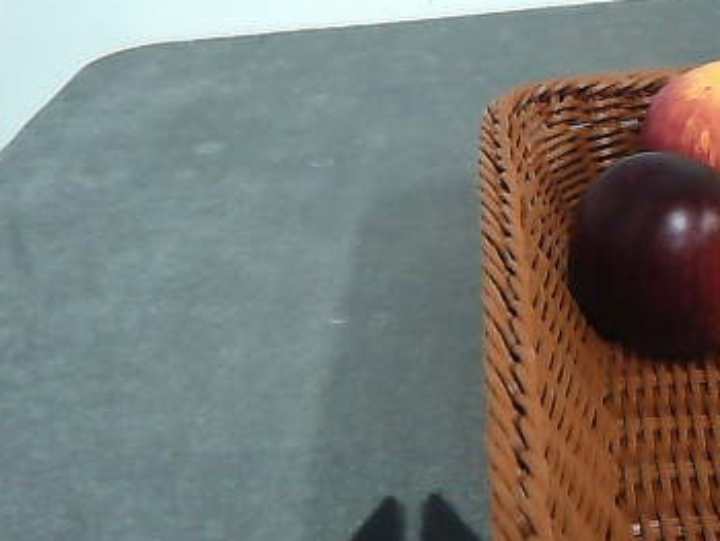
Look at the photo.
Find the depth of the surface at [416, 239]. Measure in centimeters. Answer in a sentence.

The surface at [416, 239] lies at roughly 42.3 cm from the camera.

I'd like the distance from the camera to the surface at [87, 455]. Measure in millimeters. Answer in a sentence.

The surface at [87, 455] appears at a camera distance of 323 mm.

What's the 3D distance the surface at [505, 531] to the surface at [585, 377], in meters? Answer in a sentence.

The distance of the surface at [505, 531] from the surface at [585, 377] is about 0.106 m.

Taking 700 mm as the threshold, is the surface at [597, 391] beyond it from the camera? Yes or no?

no

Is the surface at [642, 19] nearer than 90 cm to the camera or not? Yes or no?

yes

